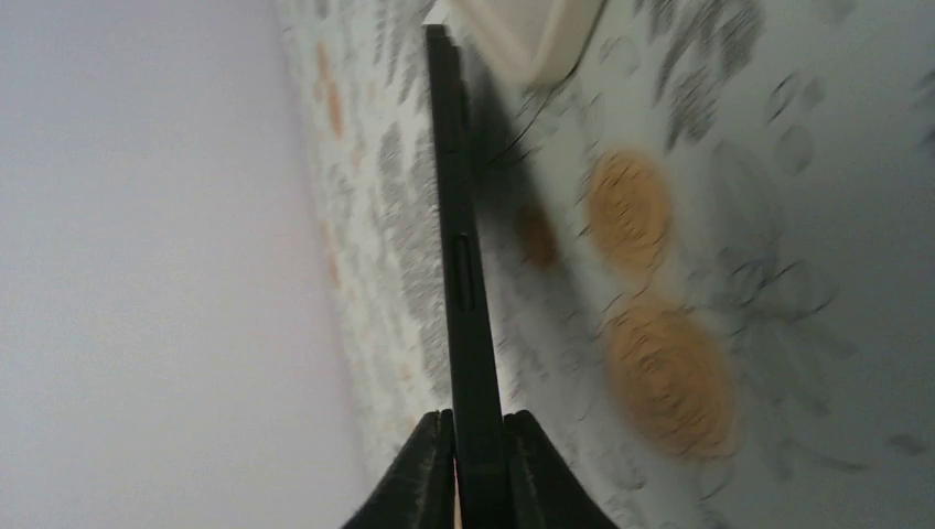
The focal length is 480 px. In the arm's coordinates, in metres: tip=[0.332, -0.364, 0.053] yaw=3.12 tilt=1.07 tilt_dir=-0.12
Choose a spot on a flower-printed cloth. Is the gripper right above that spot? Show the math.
Flower-printed cloth: pixel (706, 197)
Going straight down, the gripper lands at: (646, 371)
Offset right in the image ≈ 0.010 m
Offset up in the image ≈ 0.044 m
Image right, in the arm's axes = (cos(yaw), sin(yaw)) = (cos(3.12), sin(3.12)) = (-1.000, 0.022)
Image up, in the arm's axes = (-sin(yaw), cos(yaw)) = (-0.022, -1.000)
Move = offset right × image right + offset up × image up = 0.010 × (-1.000, 0.022) + 0.044 × (-0.022, -1.000) = (-0.011, -0.044) m
Target = tip + move = (0.332, -0.364) + (-0.011, -0.044) = (0.321, -0.408) m
Distance to move = √((-0.011)² + (-0.044)²) = 0.045 m
Lined up (within 0.02 m)? 0.045 ≥ 0.02, so no
